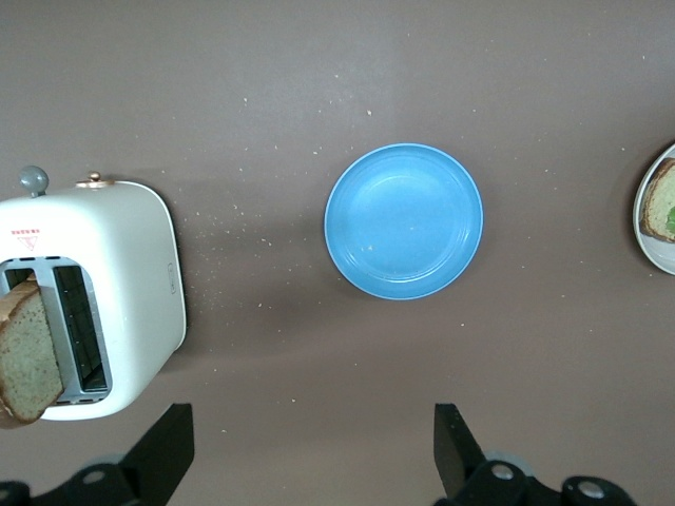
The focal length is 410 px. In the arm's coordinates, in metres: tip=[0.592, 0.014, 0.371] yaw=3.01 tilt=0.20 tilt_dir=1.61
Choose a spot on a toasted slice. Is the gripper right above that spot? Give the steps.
Toasted slice: pixel (32, 387)
Where the gripper would land: (322, 223)
Error right in the picture ≈ -0.253 m
Error up in the picture ≈ -0.095 m
Picture right, in the arm's axes = (cos(yaw), sin(yaw)) = (cos(3.01), sin(3.01)) = (-0.991, 0.131)
Picture up, in the arm's axes = (-sin(yaw), cos(yaw)) = (-0.131, -0.991)
Move = error right · picture right + error up · picture up = -0.253 · (-0.991, 0.131) + (-0.095) · (-0.131, -0.991) = (0.263, 0.061) m
Goal = tip + move = (0.592, 0.014) + (0.263, 0.061) = (0.855, 0.075) m
Length of the move = √(0.263² + 0.061²) = 0.270 m
Lined up (within 0.02 m)? 0.270 ≥ 0.02, so no
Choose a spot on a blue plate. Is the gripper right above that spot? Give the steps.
Blue plate: pixel (404, 210)
Where the gripper would land: (322, 223)
Error right in the picture ≈ 0.105 m
Error up in the picture ≈ 0.016 m
Picture right, in the arm's axes = (cos(yaw), sin(yaw)) = (cos(3.01), sin(3.01)) = (-0.991, 0.131)
Picture up, in the arm's axes = (-sin(yaw), cos(yaw)) = (-0.131, -0.991)
Move = error right · picture right + error up · picture up = 0.105 · (-0.991, 0.131) + 0.016 · (-0.131, -0.991) = (-0.106, -0.002) m
Goal = tip + move = (0.592, 0.014) + (-0.106, -0.002) = (0.486, 0.012) m
Length of the move = √((-0.106)² + (-0.002)²) = 0.106 m
Lined up (within 0.02 m)? 0.106 ≥ 0.02, so no
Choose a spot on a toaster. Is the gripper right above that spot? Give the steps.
Toaster: pixel (95, 241)
Where the gripper would land: (322, 223)
Error right in the picture ≈ -0.200 m
Error up in the picture ≈ 0.022 m, ignoring height (the point only appears below the landing spot because of the viewpoint)
Picture right, in the arm's axes = (cos(yaw), sin(yaw)) = (cos(3.01), sin(3.01)) = (-0.991, 0.131)
Picture up, in the arm's axes = (-sin(yaw), cos(yaw)) = (-0.131, -0.991)
Move = error right · picture right + error up · picture up = -0.200 · (-0.991, 0.131) + 0.022 · (-0.131, -0.991) = (0.195, -0.048) m
Goal = tip + move = (0.592, 0.014) + (0.195, -0.048) = (0.787, -0.034) m
Length of the move = √(0.195² + (-0.048)²) = 0.201 m
Lined up (within 0.02 m)? 0.201 ≥ 0.02, so no
